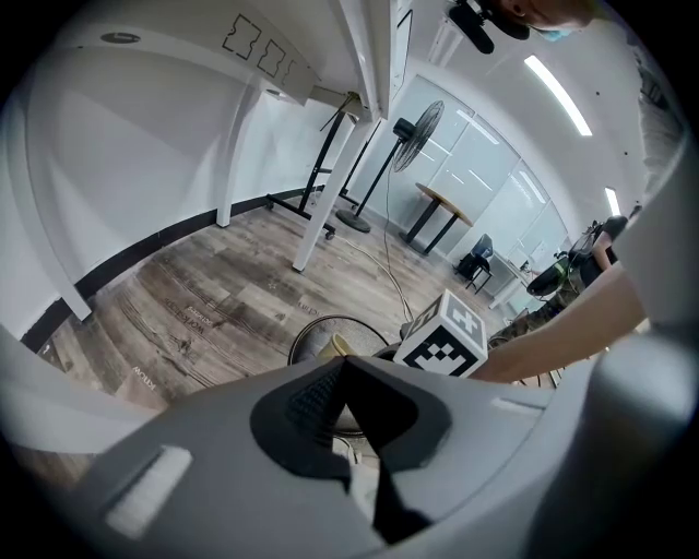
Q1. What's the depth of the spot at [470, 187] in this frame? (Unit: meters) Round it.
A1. Depth: 2.23 m.

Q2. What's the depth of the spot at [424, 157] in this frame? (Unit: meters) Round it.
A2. Depth: 2.18 m.

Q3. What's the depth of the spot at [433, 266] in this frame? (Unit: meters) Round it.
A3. Depth: 2.03 m.

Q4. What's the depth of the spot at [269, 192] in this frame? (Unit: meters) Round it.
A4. Depth: 1.07 m.

